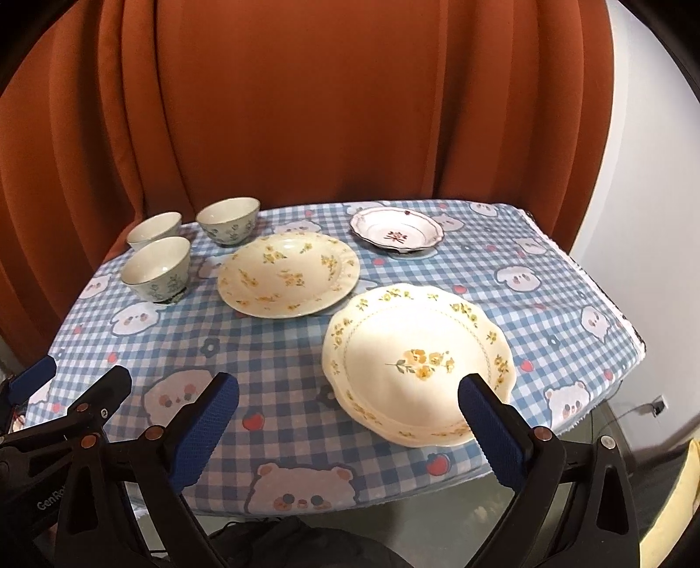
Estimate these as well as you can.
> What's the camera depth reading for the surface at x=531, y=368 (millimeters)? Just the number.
293
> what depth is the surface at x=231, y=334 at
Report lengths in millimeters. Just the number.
328
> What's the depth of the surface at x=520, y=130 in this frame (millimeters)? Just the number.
548
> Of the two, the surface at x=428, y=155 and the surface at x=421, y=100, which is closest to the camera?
surface at x=421, y=100
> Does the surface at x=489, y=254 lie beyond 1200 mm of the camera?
no
